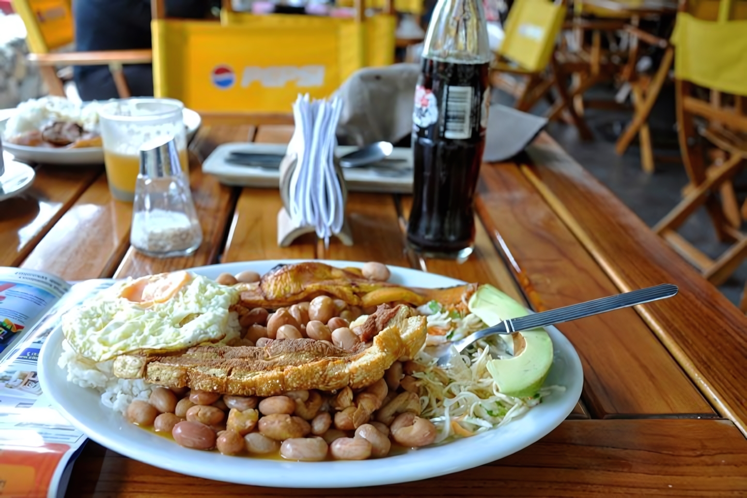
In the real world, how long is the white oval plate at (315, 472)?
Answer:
28.4 cm
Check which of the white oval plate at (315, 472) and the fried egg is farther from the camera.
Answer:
the fried egg
